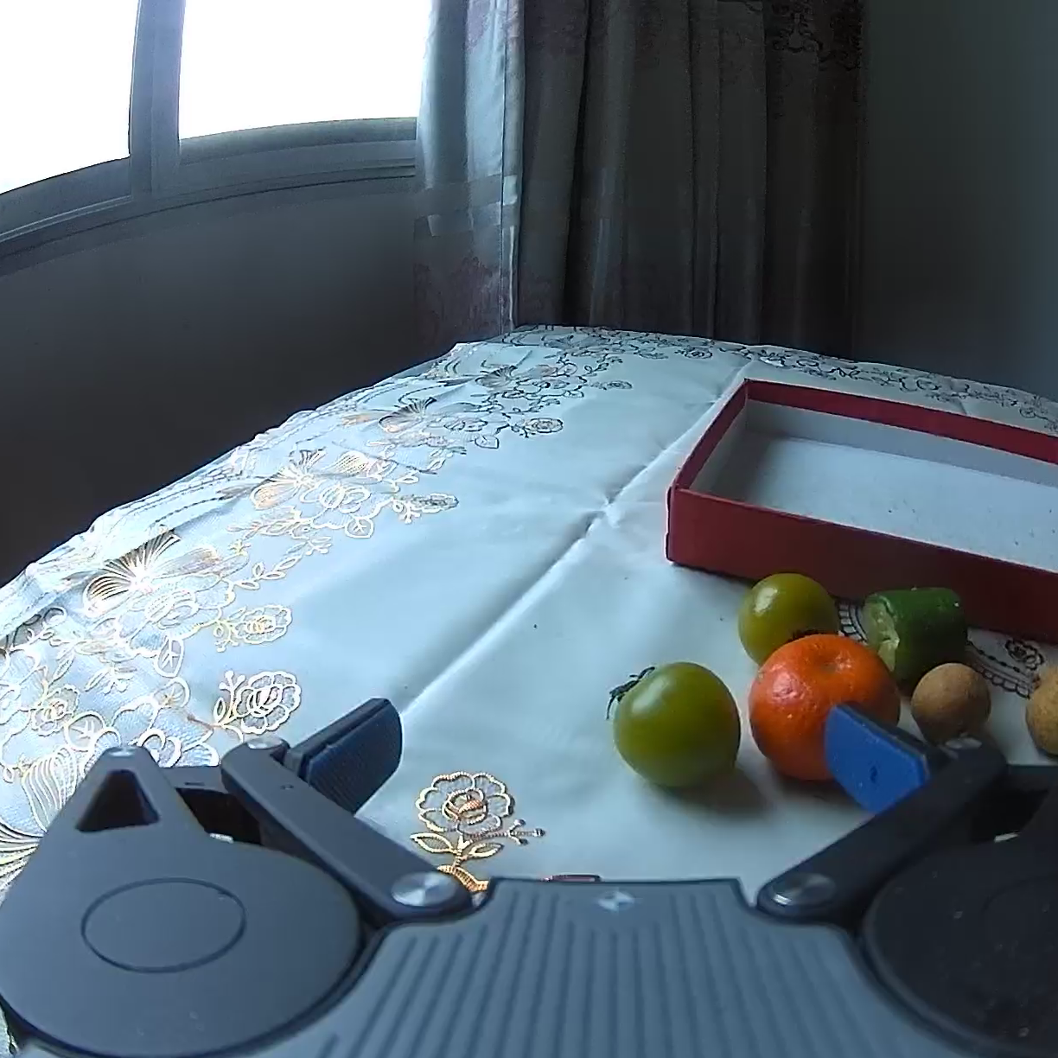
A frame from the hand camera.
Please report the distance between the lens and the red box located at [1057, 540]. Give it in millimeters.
294 millimeters

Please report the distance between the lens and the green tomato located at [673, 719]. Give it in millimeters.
162 millimeters

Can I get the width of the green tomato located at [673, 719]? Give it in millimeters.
34 millimeters

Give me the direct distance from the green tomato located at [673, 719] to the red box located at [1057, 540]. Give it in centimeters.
26.8 centimeters

